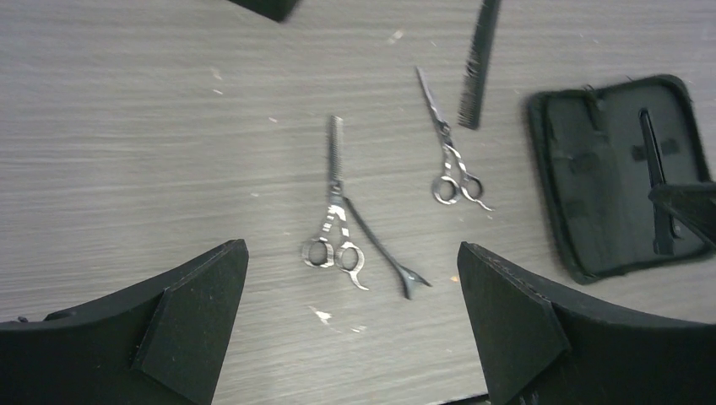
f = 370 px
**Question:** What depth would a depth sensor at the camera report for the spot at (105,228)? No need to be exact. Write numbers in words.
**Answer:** three hundred five millimetres

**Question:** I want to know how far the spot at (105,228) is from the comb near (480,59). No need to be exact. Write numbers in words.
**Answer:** four hundred two millimetres

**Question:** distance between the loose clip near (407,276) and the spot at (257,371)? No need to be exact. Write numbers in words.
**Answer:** one hundred sixty millimetres

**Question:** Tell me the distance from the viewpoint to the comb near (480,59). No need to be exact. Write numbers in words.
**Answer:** three hundred ninety-nine millimetres

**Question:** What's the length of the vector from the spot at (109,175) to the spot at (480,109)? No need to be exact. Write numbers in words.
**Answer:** three hundred sixty-three millimetres

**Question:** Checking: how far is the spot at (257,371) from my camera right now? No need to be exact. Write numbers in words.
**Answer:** three hundred eighteen millimetres

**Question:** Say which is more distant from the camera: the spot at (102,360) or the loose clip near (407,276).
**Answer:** the loose clip near (407,276)

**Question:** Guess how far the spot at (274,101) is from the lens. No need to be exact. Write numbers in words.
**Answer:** three hundred forty-six millimetres

